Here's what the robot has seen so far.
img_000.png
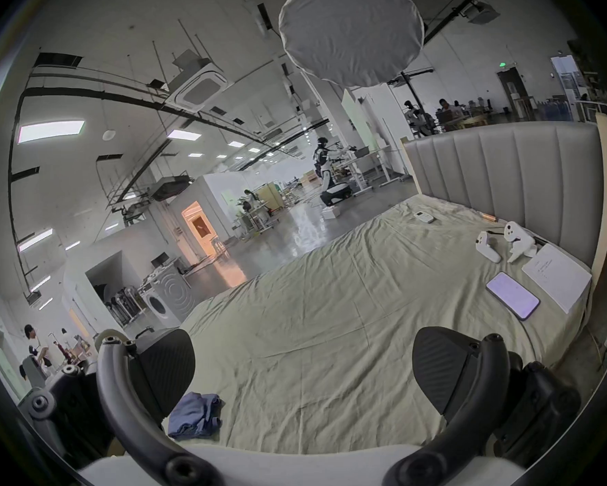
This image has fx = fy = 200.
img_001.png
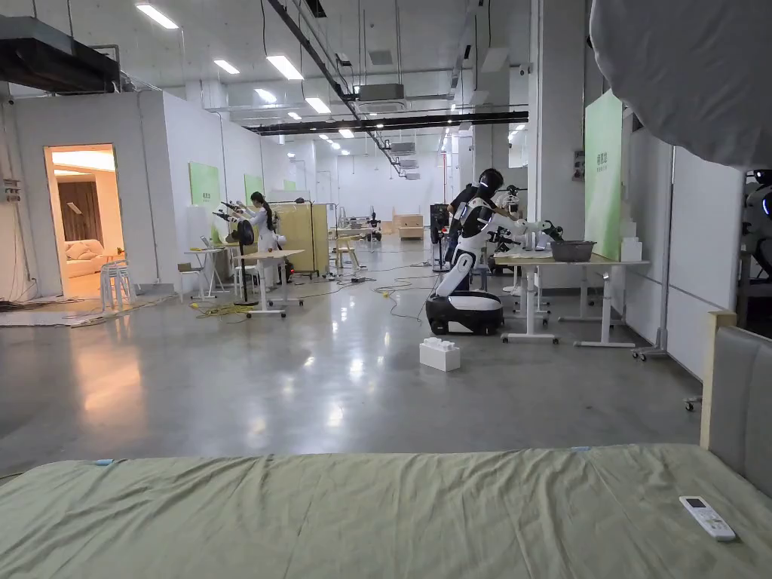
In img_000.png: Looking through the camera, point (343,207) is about 3.8 meters away.
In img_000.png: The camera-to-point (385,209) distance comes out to 2.5 meters.
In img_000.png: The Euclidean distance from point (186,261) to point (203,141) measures 4.9 meters.
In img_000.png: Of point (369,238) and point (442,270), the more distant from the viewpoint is point (369,238).
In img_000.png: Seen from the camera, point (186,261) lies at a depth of 7.0 meters.
